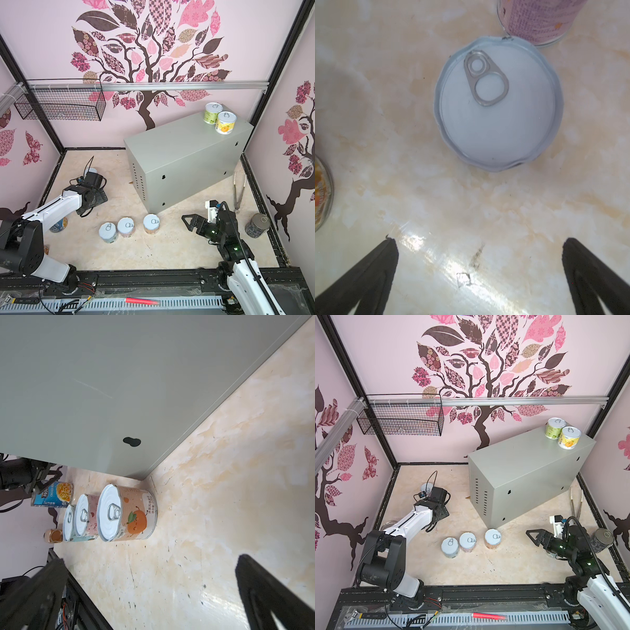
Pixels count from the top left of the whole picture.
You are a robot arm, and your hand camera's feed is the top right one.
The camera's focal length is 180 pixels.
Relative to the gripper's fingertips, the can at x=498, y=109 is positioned 13 mm to the right, 61 mm up and 41 mm forward.
